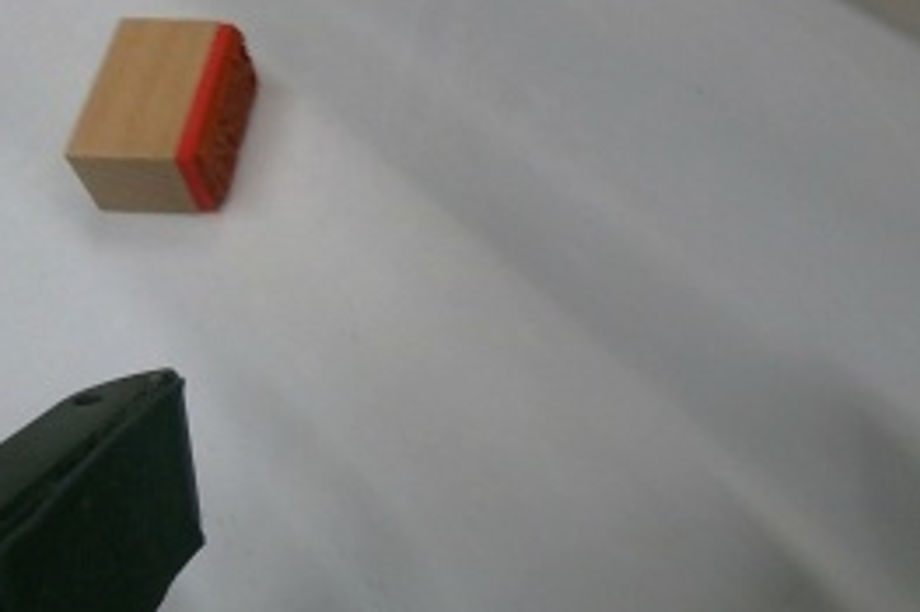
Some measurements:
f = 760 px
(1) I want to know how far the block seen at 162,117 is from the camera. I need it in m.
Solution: roughly 0.134 m
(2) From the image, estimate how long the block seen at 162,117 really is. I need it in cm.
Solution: roughly 3.9 cm
